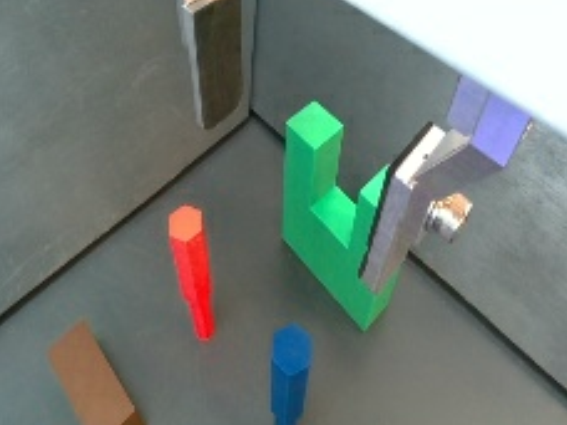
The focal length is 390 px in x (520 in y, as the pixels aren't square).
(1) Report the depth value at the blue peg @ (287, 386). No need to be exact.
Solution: about 20 centimetres
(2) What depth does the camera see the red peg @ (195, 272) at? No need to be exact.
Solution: about 25 centimetres
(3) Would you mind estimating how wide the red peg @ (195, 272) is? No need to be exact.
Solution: about 2 centimetres
